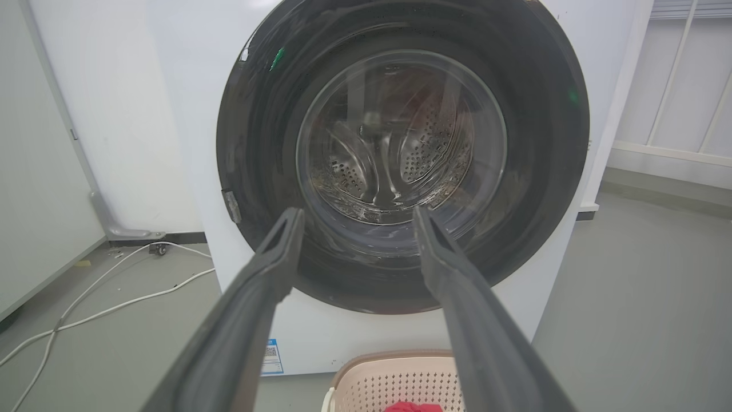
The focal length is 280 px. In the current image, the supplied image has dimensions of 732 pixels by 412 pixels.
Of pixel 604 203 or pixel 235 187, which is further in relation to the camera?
pixel 604 203

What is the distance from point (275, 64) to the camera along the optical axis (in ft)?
1.037

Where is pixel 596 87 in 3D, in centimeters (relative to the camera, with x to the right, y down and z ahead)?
(31.8, -15.1, 37.1)

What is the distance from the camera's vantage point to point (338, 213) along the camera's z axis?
1.555 feet

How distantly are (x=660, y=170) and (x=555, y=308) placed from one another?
1265mm

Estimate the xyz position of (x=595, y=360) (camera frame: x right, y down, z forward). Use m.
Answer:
(0.534, 0.372, 0.622)

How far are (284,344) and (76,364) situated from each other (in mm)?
567

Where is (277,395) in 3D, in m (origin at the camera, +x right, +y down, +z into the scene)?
(-0.179, 0.413, 0.582)

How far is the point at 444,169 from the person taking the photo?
1.521 feet

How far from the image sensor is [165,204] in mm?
1055

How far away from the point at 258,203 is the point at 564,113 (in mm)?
414

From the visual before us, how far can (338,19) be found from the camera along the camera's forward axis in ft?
0.982

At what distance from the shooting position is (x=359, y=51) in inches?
13.05

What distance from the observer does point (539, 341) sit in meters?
0.669

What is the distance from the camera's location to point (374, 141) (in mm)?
432

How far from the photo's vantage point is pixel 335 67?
0.340 metres

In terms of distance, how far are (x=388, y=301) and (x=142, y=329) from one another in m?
0.721

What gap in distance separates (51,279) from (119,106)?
22.80 inches

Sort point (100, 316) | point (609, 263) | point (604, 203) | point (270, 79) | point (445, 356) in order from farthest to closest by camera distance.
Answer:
point (604, 203), point (609, 263), point (100, 316), point (445, 356), point (270, 79)

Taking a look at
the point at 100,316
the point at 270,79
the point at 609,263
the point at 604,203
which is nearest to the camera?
the point at 270,79

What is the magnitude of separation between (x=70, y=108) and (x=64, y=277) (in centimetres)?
58.0

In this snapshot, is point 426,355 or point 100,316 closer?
point 426,355
